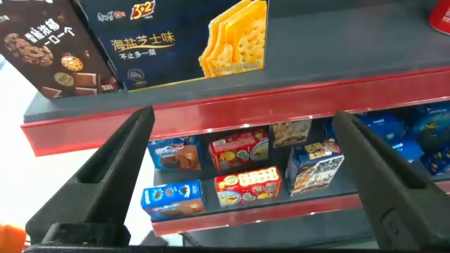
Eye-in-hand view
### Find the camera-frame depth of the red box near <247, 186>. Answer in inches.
Approximately 20.3 in

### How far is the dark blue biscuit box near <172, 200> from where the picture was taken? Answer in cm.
Approximately 50.3 cm

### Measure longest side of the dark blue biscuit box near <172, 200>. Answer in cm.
Approximately 13.6 cm

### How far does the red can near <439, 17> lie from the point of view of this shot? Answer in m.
Approximately 0.275 m

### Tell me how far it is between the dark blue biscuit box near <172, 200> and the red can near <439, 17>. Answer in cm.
Approximately 52.7 cm

